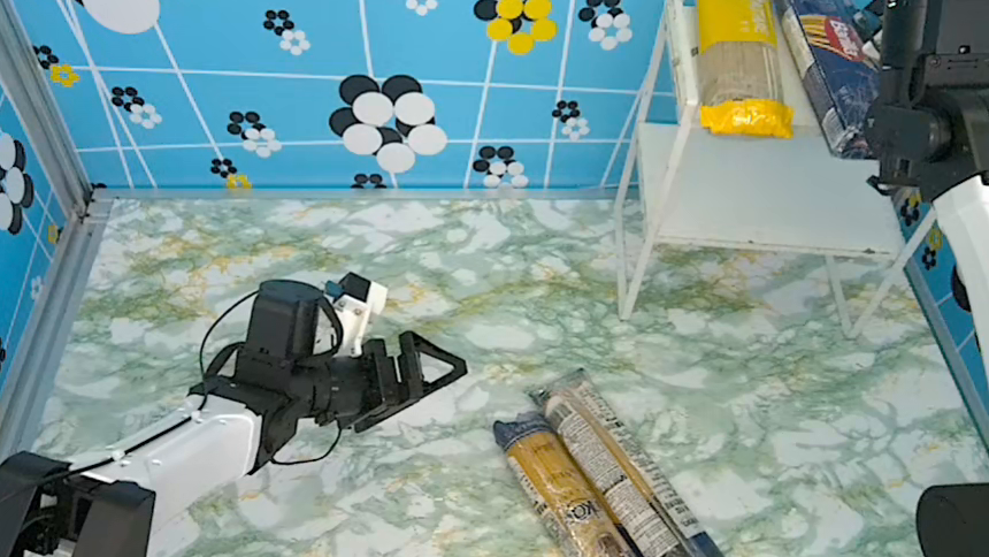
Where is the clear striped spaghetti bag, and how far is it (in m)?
(668, 535), 0.874 m
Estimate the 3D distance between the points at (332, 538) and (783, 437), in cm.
52.9
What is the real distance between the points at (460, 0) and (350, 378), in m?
0.504
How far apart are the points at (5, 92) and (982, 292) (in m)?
1.071
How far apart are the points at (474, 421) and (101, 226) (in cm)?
60.9
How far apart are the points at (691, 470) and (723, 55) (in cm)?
45.4
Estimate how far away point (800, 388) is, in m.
1.023
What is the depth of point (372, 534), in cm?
91.2
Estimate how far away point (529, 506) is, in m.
0.919
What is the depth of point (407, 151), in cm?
121.6
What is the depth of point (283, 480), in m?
0.953
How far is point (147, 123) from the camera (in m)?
1.180
